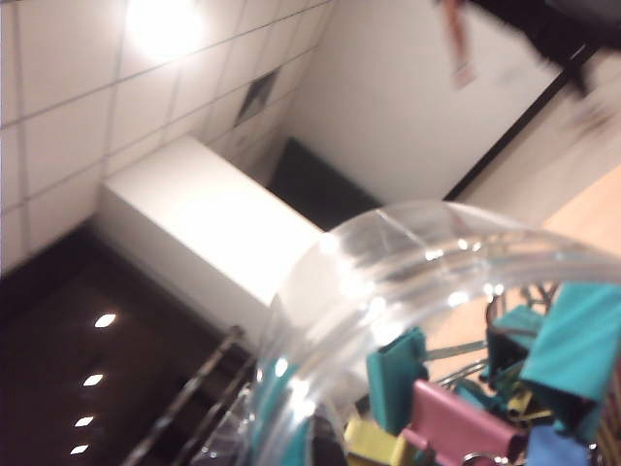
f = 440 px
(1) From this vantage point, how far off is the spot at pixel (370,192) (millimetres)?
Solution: The spot at pixel (370,192) sits about 4722mm away.
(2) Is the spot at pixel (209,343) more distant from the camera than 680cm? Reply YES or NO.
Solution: NO.
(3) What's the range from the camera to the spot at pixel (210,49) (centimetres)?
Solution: Maybe 255.6cm.
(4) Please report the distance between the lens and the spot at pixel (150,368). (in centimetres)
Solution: Looks like 294.0cm.
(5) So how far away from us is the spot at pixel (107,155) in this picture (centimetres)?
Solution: 240.3cm from the camera.
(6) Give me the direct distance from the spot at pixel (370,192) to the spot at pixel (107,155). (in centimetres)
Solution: Close to 287.6cm.
